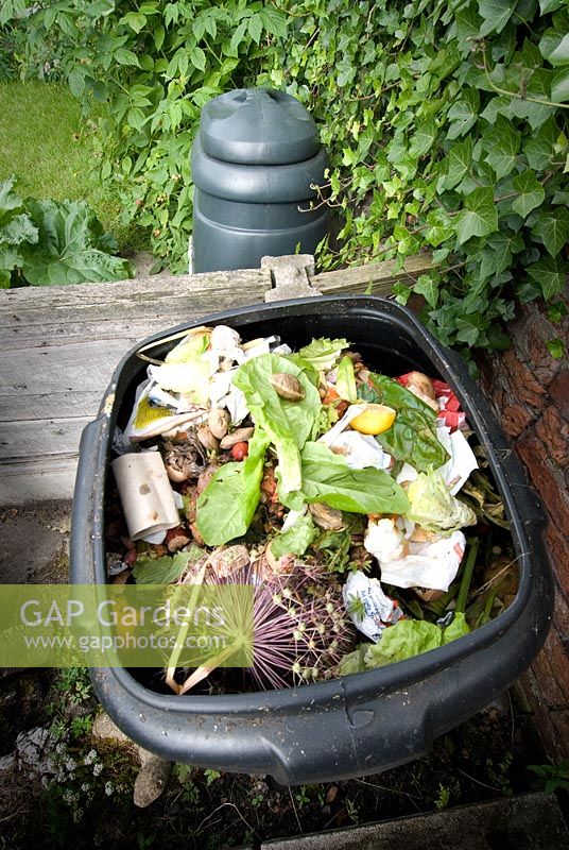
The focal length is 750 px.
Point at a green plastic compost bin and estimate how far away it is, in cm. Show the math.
Position in the image: (256, 180)
Opposite edges: (245, 267), (264, 88)
Size in the image = √((264 - 245)² + (267 - 88)²) = 180 px
True size ≈ 78.1 cm
Depth = focal length × true size / size in the image = 750 × 78.1 / 180 = 325.4 cm
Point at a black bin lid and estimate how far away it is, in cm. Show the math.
Position in the image: (258, 128)
Opposite edges: (200, 122), (317, 134)
Size in the image = √((317 - 200)² + (134 - 122)²) = 118 px
True size ≈ 49.9 cm
Depth = focal length × true size / size in the image = 750 × 49.9 / 118 = 317.2 cm
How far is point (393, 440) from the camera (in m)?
2.014
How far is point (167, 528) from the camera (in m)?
1.995
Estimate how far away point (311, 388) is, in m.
2.103
